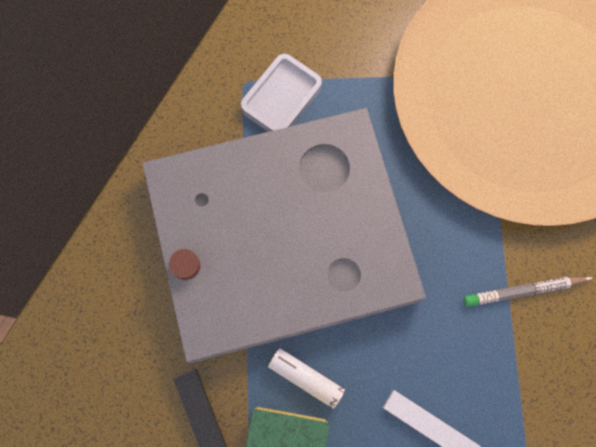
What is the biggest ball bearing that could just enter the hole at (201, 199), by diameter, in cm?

1.2 cm

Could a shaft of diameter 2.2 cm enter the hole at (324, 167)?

yes

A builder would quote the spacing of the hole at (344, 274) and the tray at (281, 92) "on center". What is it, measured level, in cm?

18.3 cm

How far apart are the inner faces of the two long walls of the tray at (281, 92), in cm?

4.1 cm

